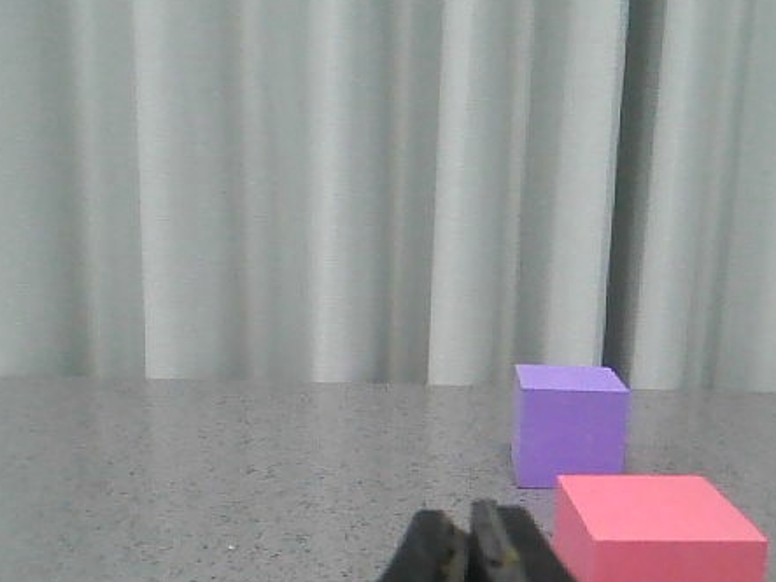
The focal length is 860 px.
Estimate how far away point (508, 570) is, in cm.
9.9
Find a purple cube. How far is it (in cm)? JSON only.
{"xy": [570, 425], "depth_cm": 48.6}
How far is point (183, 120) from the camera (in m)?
0.67
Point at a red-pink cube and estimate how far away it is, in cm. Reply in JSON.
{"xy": [661, 579], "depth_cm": 29.1}
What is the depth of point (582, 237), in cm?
71.1
